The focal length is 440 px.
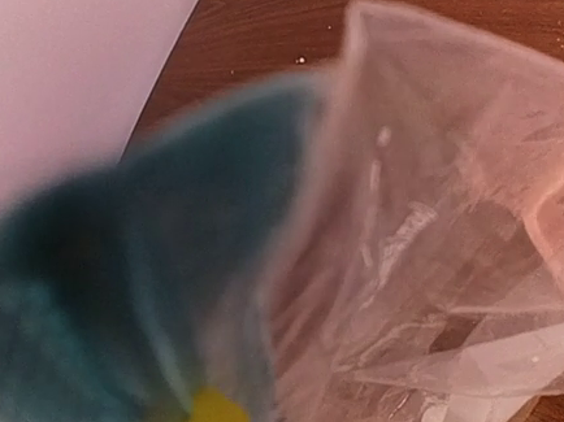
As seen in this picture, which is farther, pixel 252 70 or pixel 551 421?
pixel 252 70

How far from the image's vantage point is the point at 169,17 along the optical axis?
776 mm

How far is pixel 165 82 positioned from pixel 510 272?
618mm

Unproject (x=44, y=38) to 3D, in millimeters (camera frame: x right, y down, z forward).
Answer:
(-399, -293, 632)

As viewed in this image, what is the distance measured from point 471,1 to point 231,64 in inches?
13.02

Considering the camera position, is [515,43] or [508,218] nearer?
[508,218]

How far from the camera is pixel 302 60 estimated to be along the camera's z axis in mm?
466

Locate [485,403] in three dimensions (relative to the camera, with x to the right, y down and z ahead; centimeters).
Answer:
(12.0, 11.2, 22.3)

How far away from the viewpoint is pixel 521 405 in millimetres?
215

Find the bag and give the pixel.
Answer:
[474,244]

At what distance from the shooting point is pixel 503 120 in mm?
282

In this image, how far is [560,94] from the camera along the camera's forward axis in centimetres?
25.7

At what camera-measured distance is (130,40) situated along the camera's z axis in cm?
73.7

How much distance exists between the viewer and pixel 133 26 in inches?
28.84

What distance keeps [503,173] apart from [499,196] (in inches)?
0.68

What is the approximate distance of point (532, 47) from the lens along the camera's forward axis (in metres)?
0.28

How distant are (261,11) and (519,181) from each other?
443mm

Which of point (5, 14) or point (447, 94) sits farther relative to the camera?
point (5, 14)

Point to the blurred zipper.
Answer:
(112, 294)
